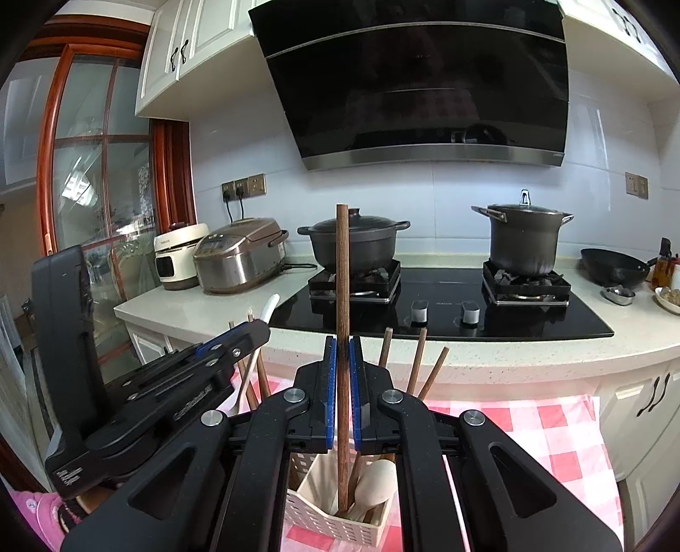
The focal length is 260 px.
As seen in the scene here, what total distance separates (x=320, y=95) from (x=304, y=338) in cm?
67.7

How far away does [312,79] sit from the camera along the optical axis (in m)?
0.596

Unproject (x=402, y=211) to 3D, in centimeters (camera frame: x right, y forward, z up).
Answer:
(21.6, 89.1, 24.5)

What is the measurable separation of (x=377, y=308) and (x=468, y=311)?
21.2 cm

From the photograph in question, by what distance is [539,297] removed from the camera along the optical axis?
0.482 metres

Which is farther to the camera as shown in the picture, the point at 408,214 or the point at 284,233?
the point at 284,233

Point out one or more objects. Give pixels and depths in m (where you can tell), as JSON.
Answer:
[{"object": "stiff wooden chopstick", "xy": [342, 297], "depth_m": 0.120}, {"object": "basket", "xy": [336, 520]}]

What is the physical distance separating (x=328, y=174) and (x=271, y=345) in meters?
0.696

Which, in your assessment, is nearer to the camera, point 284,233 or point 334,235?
point 334,235

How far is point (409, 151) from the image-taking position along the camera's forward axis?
722mm

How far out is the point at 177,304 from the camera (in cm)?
75.4

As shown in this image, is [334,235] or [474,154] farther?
[474,154]

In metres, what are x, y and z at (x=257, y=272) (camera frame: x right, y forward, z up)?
(-0.273, 0.822, 0.027)

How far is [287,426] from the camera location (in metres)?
0.068

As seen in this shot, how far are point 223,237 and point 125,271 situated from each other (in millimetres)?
763

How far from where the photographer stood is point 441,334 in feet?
1.467

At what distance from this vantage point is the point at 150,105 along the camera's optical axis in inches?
27.40

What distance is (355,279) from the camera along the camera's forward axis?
64.9cm
